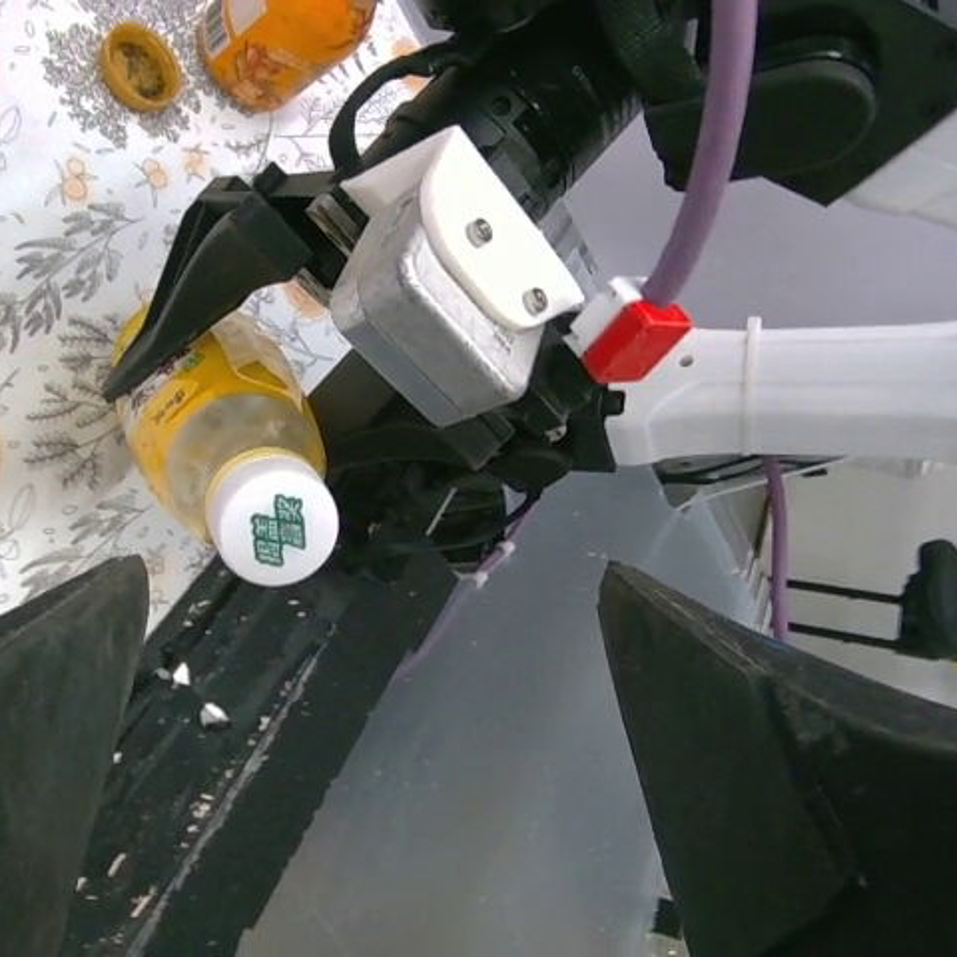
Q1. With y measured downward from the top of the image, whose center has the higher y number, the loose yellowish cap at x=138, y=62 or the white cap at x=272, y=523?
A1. The white cap

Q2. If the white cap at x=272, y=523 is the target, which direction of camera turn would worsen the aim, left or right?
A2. Right

